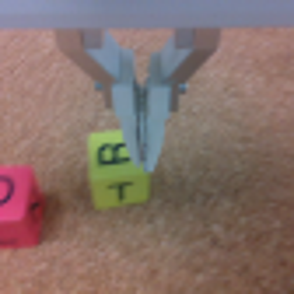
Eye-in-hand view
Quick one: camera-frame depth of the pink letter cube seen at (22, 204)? The range from the camera to the pink letter cube seen at (22, 204) is 199 mm.
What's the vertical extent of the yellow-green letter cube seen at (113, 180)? The yellow-green letter cube seen at (113, 180) rises 37 mm from the tabletop.
